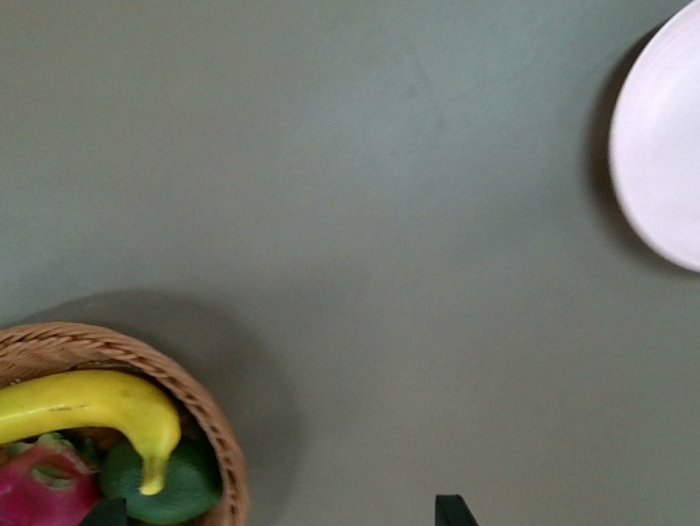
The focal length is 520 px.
Is the banana seen at <80, 398> on the gripper's right or left side?
Answer:
left
find the forward offset of the pink plate seen at <679, 127> from the fingertips along the gripper's pointing direction
Measure in mm. Number only.
Answer:
227
How far laterally do the gripper fingers have to travel to be aligned with the pink plate seen at <679, 127> (mm)?
Answer:
right by 273
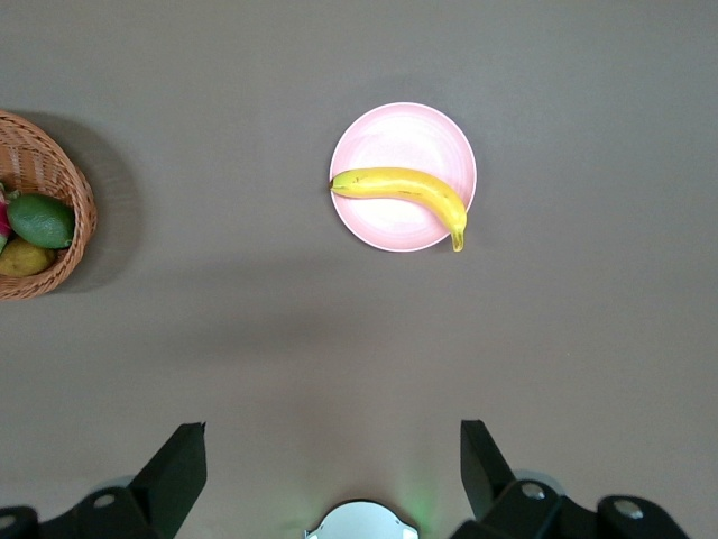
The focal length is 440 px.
Is the banana seen at <379, 182> on the gripper's right or left side?
Answer:
right
find the forward offset of the banana seen at <379, 182> from the fingertips along the gripper's pointing direction
Measure in mm. Number only.
Answer:
424
